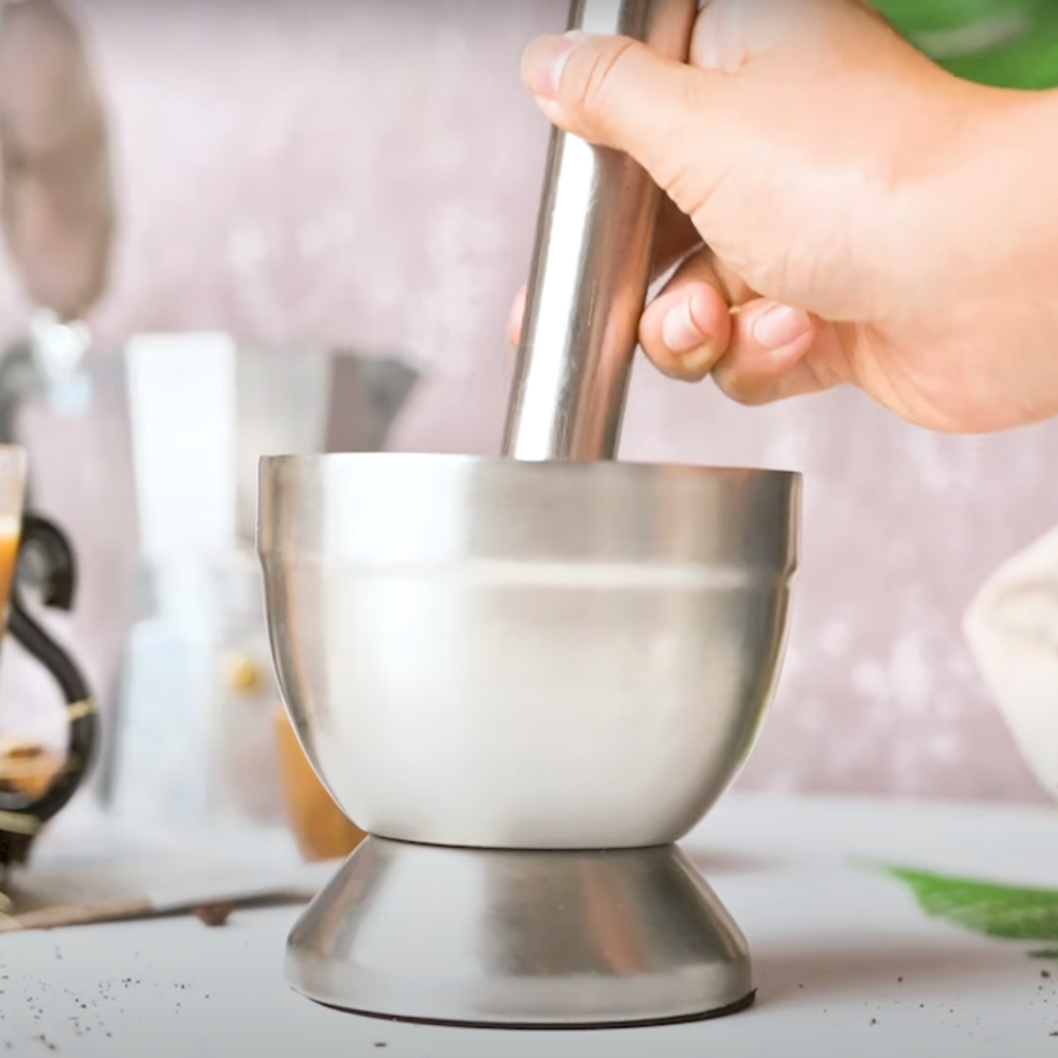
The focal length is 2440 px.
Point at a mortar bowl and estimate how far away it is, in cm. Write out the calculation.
Pixel: (524, 640)
Endpoints: (270, 628), (782, 652)
Apparent span = √((782 − 270)² + (652 − 628)²) = 513 px
Physical span ≈ 11.3 cm
Depth = focal length × physical span ÷ apparent span = 2440 × 11.3 ÷ 513 = 53.7 cm
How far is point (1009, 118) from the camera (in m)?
0.579
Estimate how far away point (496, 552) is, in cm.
52.8
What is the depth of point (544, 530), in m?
0.527
